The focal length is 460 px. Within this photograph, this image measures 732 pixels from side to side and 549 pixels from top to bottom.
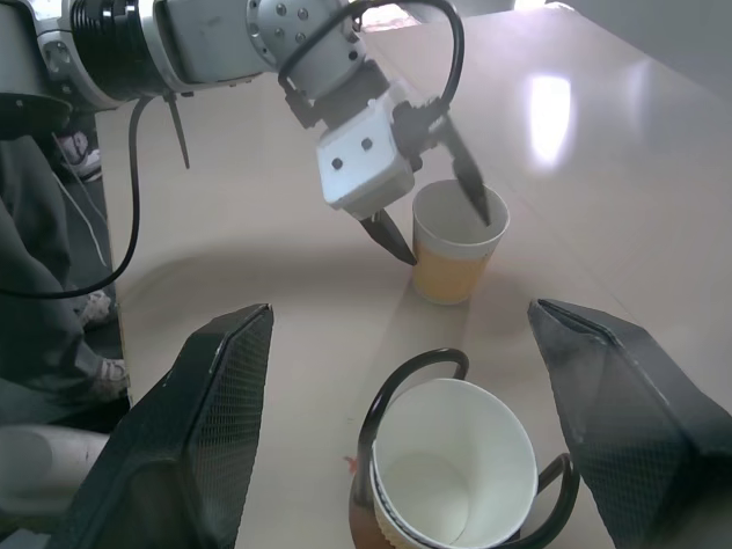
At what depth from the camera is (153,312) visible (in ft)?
1.24

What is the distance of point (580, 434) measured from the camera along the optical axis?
0.08 m

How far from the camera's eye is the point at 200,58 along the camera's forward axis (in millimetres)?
259

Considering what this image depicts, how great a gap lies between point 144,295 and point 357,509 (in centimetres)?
24.5

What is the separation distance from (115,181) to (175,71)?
0.826ft

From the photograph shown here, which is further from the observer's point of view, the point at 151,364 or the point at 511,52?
the point at 511,52

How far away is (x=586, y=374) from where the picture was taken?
0.257 ft

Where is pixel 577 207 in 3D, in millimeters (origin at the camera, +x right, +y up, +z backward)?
(216, 68, -468)

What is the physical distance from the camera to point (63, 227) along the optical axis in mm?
881

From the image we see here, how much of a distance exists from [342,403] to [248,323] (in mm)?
258

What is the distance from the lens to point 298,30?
24.0cm

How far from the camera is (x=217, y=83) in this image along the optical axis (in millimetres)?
276

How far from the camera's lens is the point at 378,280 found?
1.311 ft

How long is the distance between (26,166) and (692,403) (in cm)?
102.5

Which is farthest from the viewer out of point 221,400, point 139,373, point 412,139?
point 139,373

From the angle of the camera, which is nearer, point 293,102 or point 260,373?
point 260,373

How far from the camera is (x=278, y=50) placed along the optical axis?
0.25 metres

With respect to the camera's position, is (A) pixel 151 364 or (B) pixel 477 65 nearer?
(A) pixel 151 364

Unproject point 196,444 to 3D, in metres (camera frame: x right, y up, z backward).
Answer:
(-0.022, -0.022, -0.060)

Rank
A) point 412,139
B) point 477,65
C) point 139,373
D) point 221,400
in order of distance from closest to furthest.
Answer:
point 221,400
point 412,139
point 139,373
point 477,65

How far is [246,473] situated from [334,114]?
231 millimetres

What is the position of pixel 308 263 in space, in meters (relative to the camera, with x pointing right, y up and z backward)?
(-0.051, 0.010, -0.410)

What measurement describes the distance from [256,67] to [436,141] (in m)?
0.11
